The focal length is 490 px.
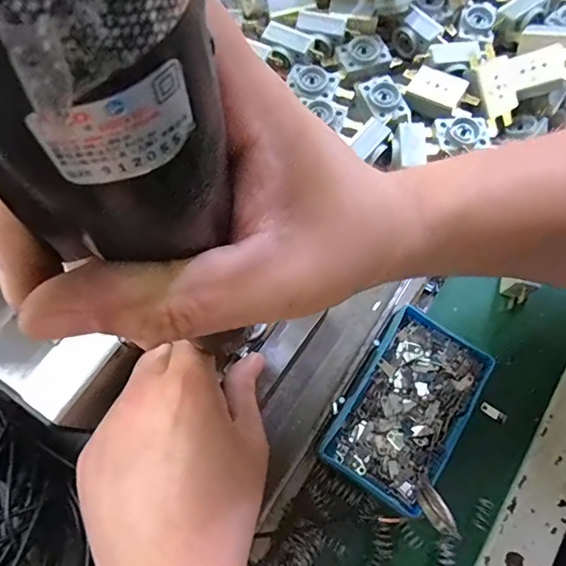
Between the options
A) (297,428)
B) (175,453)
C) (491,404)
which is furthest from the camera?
(491,404)

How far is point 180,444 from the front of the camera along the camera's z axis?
200 millimetres

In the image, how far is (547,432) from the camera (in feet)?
1.079

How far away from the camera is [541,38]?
364mm

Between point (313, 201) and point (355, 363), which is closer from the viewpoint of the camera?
point (313, 201)

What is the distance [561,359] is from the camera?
0.345 metres

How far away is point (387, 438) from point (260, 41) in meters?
0.294

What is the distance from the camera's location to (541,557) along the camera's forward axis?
30.3cm

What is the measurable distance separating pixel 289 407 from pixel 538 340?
0.617 feet

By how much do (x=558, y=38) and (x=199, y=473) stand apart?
1.254 feet

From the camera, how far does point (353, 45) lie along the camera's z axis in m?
0.367

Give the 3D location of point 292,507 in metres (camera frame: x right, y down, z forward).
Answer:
(0.006, 0.137, 0.299)

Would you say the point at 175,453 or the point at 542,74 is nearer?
the point at 175,453

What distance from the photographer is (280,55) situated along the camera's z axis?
363 millimetres

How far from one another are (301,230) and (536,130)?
320mm

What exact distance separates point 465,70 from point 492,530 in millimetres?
313

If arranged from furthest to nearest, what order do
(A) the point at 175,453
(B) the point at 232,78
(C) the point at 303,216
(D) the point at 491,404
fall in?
(D) the point at 491,404 → (A) the point at 175,453 → (C) the point at 303,216 → (B) the point at 232,78

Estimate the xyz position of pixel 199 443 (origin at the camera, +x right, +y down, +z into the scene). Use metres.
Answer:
(-0.034, 0.066, 0.201)

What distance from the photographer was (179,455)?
0.199 metres

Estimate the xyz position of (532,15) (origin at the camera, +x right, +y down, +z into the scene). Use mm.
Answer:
(188, -202, 370)

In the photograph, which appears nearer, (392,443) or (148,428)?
(148,428)

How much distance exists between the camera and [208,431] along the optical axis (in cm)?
20.5

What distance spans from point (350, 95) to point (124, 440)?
0.948 feet
